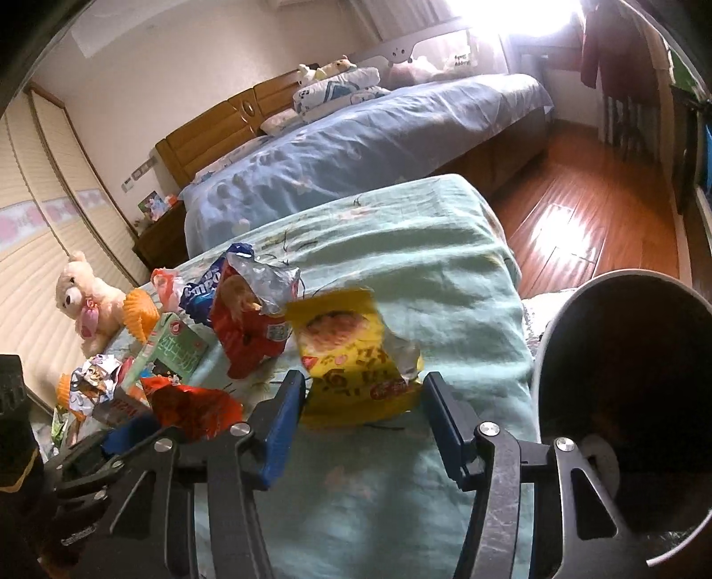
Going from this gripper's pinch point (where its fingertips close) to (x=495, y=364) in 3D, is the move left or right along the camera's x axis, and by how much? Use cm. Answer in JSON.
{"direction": "right", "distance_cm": 6.0}

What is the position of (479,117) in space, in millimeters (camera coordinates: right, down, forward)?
(369, -593, 653)

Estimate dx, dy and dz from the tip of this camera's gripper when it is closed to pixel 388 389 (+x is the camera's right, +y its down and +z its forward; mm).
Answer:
(10, -3, -19)

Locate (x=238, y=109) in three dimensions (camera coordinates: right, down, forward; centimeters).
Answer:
(-93.0, -149.6, 153.1)

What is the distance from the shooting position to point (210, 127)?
147.9 cm

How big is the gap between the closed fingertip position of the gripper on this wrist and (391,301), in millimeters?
56

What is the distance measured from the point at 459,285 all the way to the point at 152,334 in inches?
9.30

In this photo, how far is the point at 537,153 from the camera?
1.044 metres

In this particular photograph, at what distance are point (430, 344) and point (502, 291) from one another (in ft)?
0.173

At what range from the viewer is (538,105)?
86.0 cm

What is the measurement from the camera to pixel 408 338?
142 mm

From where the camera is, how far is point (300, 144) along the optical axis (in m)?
0.489

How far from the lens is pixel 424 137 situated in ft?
1.861

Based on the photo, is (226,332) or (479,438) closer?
(479,438)

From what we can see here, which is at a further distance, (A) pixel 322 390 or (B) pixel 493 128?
(B) pixel 493 128

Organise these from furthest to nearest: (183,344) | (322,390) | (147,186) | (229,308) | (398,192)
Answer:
(147,186), (398,192), (183,344), (229,308), (322,390)

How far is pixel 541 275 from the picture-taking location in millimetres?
660

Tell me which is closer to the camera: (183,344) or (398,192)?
(183,344)

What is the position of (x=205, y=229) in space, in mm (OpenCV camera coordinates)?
(-285, -142, 432)

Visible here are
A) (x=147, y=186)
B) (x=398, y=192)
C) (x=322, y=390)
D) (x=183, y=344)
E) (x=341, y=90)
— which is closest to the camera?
(x=322, y=390)

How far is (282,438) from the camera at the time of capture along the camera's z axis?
0.082 metres

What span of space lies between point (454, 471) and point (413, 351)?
2.24 inches

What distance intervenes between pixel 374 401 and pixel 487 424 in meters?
0.050

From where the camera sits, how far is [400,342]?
11.8 centimetres

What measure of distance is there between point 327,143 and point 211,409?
0.531 m

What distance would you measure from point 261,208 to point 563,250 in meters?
0.844

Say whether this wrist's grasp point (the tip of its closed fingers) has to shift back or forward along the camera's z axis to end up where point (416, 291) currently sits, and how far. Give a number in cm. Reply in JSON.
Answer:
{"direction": "forward", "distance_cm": 3.0}
